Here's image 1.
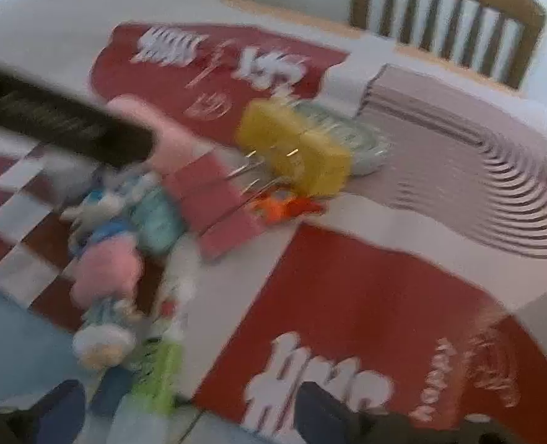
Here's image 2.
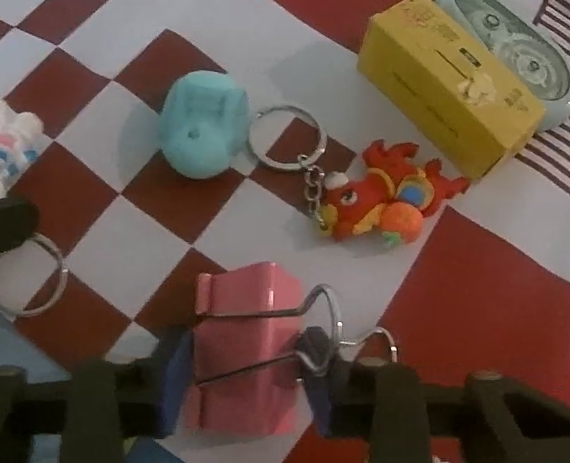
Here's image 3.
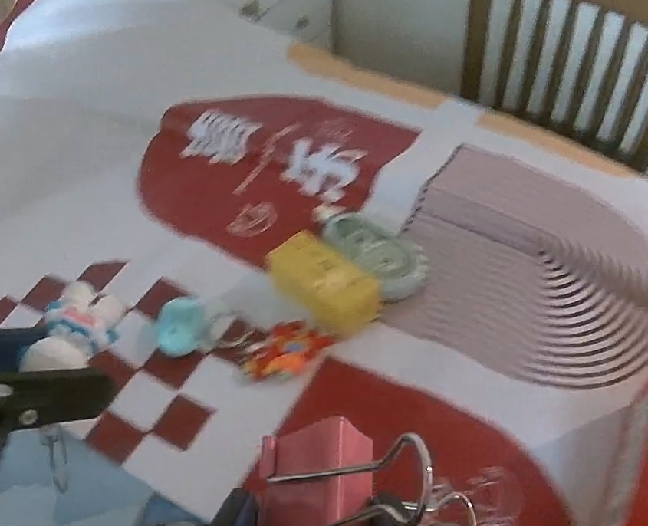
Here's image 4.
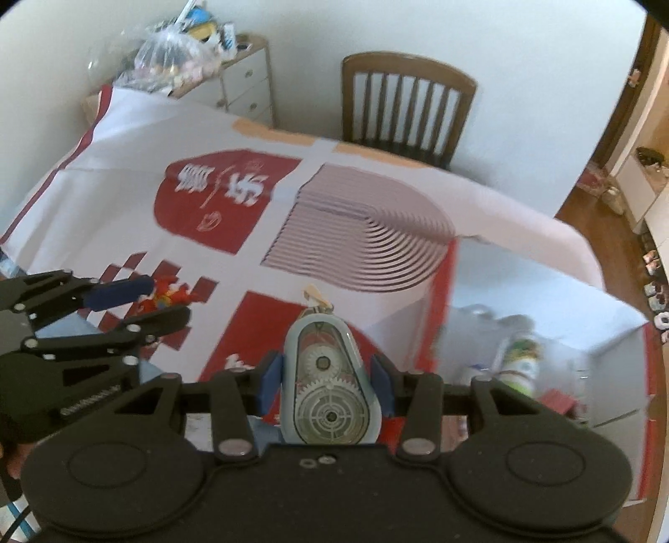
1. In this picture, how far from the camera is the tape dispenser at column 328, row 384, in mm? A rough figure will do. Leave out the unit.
133
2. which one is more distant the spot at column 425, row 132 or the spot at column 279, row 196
spot at column 425, row 132
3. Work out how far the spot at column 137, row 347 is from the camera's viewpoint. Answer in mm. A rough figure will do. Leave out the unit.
139
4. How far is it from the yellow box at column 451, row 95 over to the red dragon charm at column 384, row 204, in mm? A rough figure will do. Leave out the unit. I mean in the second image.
47
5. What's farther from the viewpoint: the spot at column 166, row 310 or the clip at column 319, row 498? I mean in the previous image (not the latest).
spot at column 166, row 310
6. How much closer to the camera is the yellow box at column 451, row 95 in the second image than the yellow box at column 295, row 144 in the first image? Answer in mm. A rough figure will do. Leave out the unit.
102
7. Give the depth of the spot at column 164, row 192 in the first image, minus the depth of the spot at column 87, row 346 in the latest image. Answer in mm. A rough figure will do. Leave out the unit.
130
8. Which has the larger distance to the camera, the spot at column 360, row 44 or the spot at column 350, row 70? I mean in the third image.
spot at column 360, row 44
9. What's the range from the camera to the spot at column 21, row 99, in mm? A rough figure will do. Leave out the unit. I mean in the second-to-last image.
595
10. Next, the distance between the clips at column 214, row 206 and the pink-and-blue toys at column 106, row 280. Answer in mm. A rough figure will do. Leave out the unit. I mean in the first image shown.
70
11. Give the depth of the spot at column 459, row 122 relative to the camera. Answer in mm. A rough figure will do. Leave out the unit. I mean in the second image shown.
184
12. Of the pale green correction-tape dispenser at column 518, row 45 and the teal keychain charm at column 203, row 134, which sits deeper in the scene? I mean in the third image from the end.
pale green correction-tape dispenser
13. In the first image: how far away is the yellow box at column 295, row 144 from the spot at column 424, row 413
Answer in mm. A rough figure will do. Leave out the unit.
170
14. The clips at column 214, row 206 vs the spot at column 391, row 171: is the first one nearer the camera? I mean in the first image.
Yes
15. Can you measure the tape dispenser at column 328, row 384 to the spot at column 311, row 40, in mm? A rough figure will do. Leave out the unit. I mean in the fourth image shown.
1171
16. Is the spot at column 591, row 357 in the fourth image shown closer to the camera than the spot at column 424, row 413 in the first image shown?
No
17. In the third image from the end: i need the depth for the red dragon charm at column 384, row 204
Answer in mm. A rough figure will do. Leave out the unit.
184
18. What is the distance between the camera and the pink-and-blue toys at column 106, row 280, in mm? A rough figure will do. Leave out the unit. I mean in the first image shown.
203
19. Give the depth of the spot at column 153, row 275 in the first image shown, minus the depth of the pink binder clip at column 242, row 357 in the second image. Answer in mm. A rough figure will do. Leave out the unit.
102
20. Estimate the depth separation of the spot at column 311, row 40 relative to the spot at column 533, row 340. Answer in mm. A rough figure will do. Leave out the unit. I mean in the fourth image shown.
579
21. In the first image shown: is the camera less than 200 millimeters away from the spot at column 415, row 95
No
